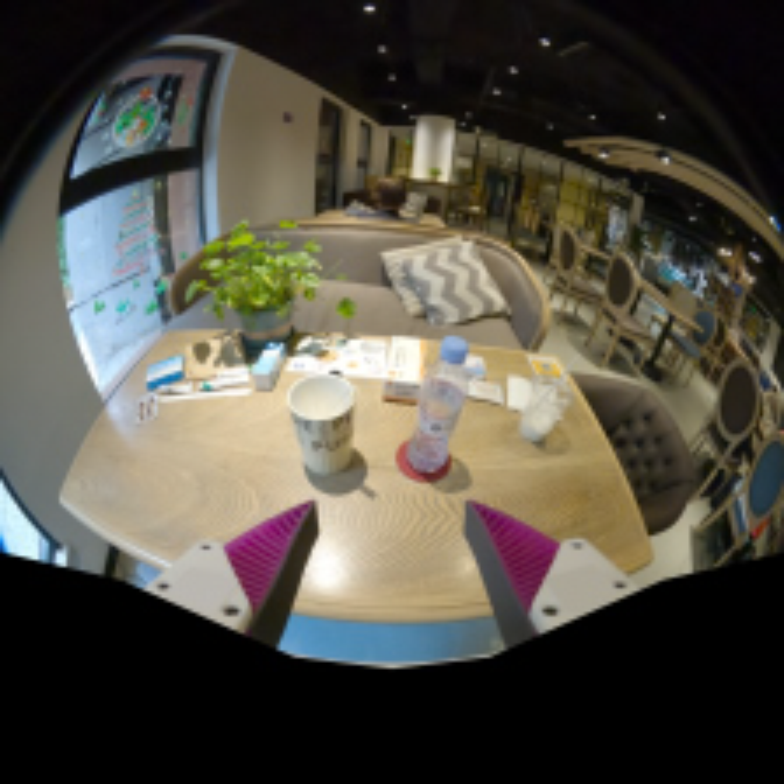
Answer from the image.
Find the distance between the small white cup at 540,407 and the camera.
It's 49.4 cm away.
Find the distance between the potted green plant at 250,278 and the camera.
It's 55.7 cm away.
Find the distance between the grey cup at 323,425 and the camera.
It's 36.6 cm away.
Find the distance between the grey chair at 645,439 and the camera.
It's 74.2 cm away.
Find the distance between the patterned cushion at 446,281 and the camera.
It's 130.1 cm away.
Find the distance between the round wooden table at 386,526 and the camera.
It's 39.3 cm away.
